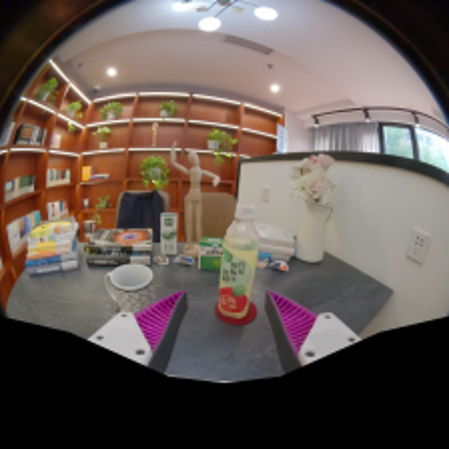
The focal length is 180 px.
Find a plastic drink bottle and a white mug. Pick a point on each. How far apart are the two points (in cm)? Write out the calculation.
Plastic drink bottle: at (241, 243), depth ≈ 25.5 cm
White mug: at (133, 279), depth ≈ 26.4 cm
Offset in the image plane ≈ 19.7 cm
Depth offset = 26.4 - 25.5 = 0.9 cm
Total distance = √(offset in the image plane² + depth offset²) = √(19.7² + 0.9²) = 19.7 cm
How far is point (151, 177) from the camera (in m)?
2.085
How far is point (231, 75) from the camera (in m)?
1.591
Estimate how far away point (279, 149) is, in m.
1.024
